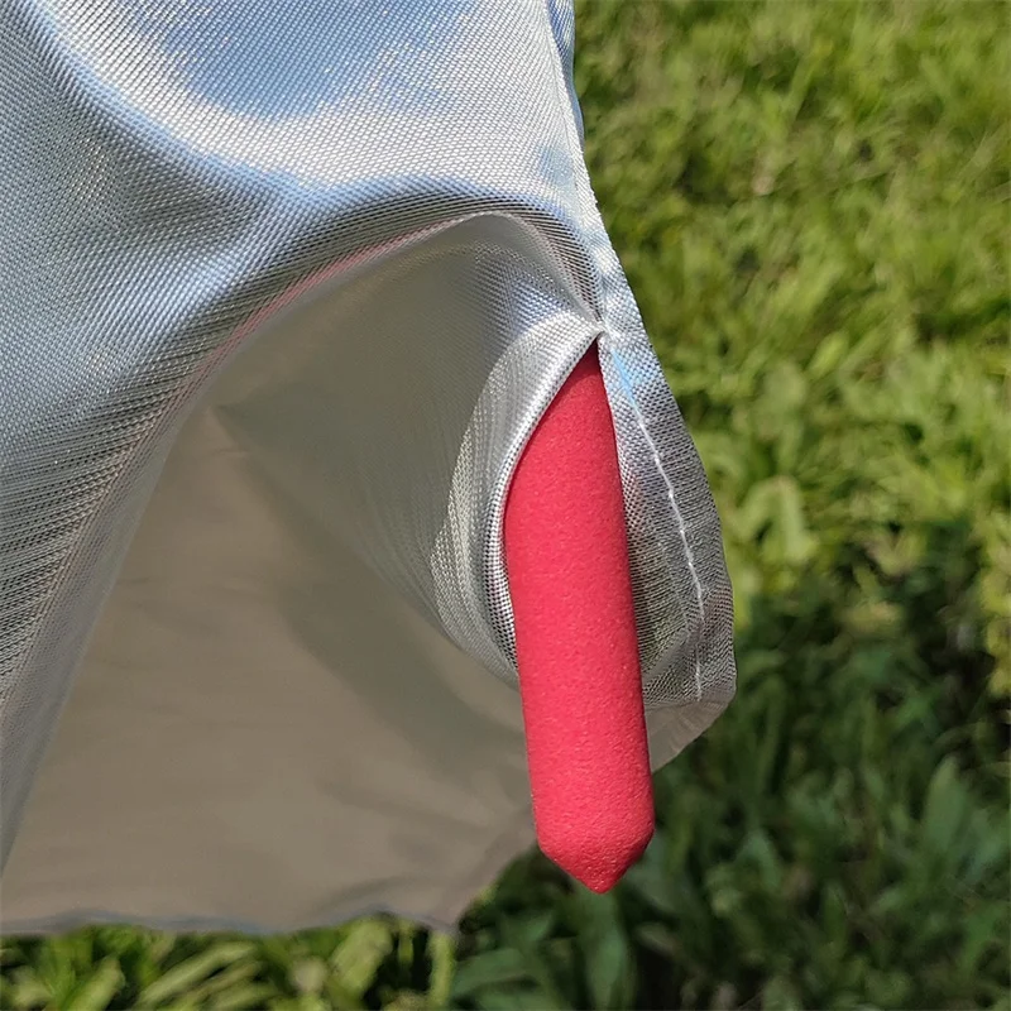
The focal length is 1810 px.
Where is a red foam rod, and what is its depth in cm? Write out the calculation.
Pixel: (580, 640)
Endpoints: (576, 367), (595, 890)
Size in the image = √((595 − 576)² + (890 − 367)²) = 523 px
True size ≈ 8.0 cm
Depth = focal length × true size ÷ size in the image = 1810 × 8.0 ÷ 523 = 27.7 cm
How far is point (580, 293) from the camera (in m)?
0.275
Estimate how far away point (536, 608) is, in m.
0.276
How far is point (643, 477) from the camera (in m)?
0.282
